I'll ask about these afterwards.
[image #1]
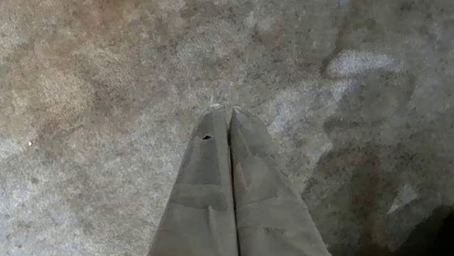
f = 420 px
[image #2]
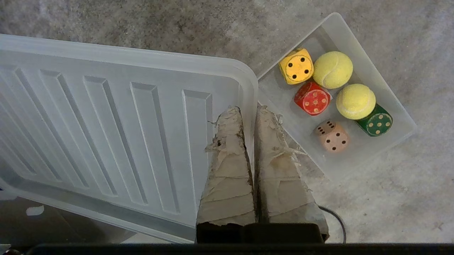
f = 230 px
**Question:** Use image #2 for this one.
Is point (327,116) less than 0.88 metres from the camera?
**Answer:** Yep

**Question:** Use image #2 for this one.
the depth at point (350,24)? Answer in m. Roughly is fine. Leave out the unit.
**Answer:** 0.39

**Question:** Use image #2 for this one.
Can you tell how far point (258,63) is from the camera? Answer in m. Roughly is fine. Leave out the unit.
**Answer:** 0.43

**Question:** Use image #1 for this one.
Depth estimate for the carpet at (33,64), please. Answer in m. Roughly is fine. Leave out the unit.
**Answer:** 0.44

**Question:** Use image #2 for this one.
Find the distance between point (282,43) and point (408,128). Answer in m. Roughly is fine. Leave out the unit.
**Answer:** 0.27

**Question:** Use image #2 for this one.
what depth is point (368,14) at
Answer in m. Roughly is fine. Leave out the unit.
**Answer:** 0.39

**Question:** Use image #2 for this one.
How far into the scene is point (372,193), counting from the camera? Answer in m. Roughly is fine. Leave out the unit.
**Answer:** 0.53

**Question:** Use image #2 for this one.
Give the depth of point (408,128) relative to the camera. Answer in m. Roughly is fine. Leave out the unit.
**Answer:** 0.40

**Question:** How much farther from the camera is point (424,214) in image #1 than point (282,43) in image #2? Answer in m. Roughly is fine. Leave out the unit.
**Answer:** 0.10

